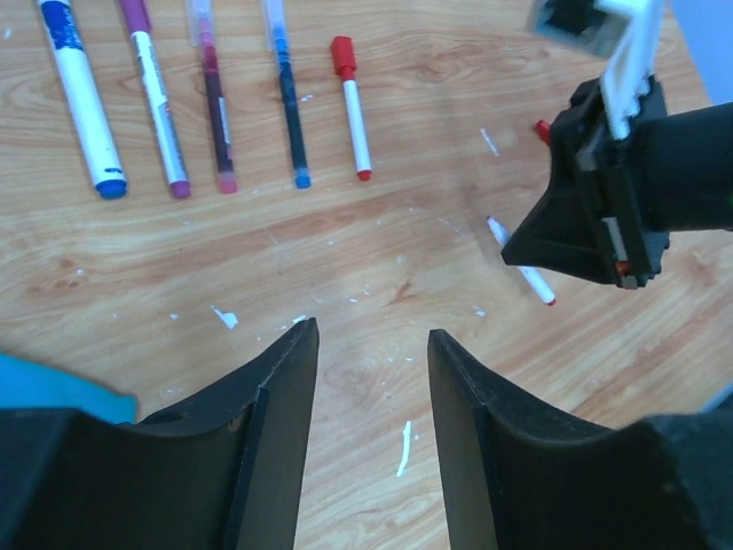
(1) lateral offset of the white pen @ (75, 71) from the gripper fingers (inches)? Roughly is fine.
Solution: left: 6 in
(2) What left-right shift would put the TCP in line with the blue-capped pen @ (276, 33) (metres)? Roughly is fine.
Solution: left: 0.07 m
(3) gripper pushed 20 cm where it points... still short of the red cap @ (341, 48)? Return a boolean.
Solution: true
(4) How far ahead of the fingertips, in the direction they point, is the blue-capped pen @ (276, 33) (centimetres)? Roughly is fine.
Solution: ~23 cm
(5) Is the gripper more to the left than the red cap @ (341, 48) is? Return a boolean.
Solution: false
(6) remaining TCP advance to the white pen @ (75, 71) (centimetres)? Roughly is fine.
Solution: ~15 cm
